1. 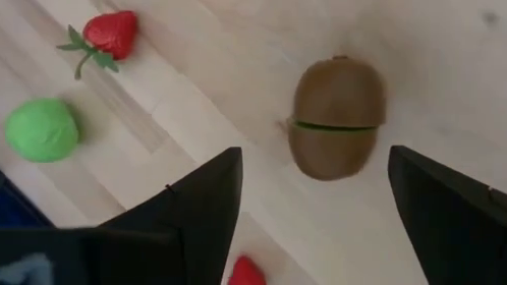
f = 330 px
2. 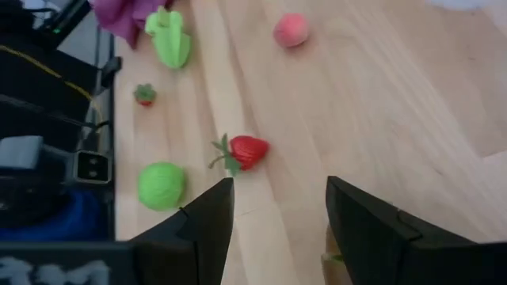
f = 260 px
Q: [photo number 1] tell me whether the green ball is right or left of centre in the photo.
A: left
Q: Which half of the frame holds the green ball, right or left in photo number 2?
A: left
